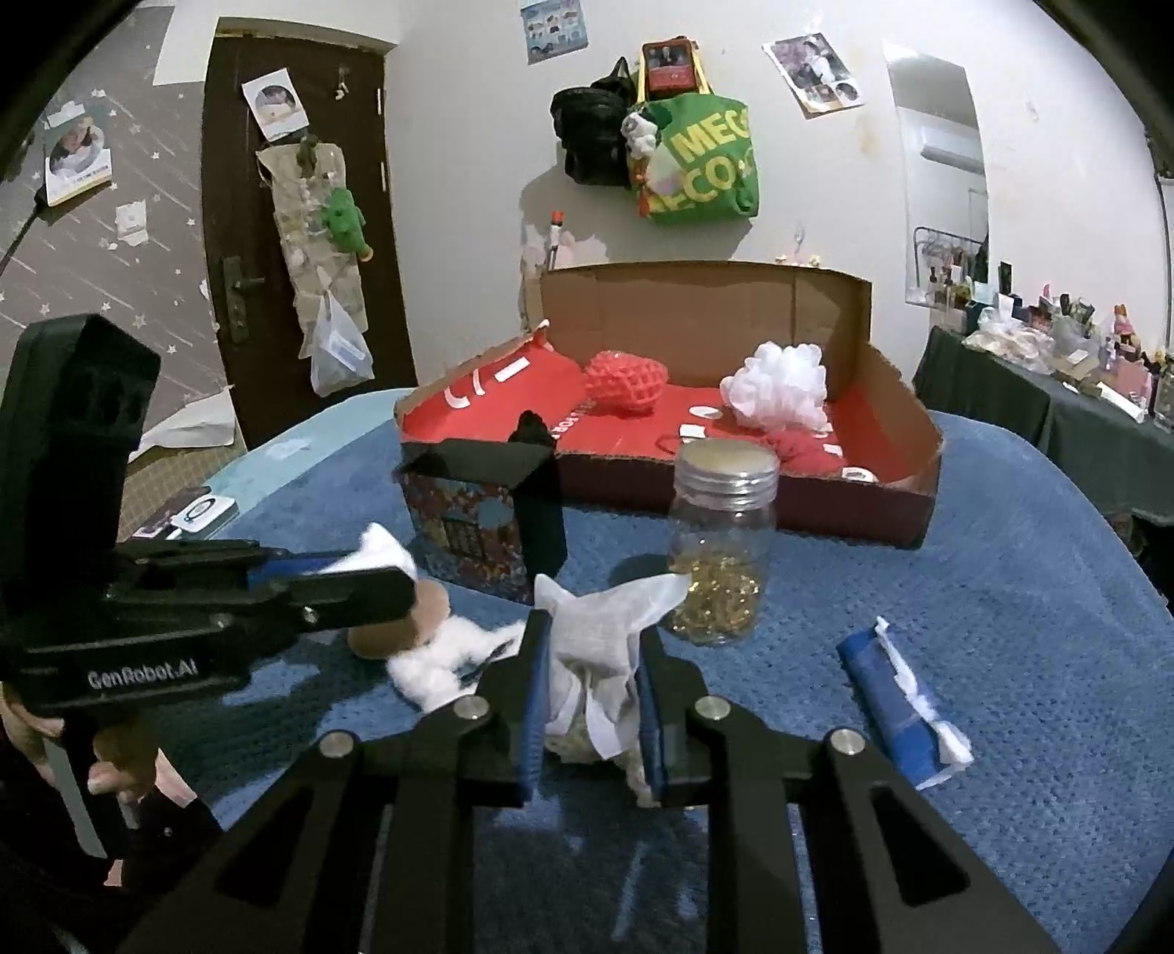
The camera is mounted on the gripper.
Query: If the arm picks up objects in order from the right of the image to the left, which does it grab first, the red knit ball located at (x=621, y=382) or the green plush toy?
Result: the red knit ball
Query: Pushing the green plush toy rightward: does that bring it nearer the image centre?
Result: yes
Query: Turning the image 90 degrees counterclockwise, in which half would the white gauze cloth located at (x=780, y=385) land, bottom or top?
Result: top
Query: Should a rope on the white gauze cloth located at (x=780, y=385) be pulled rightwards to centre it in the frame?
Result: no
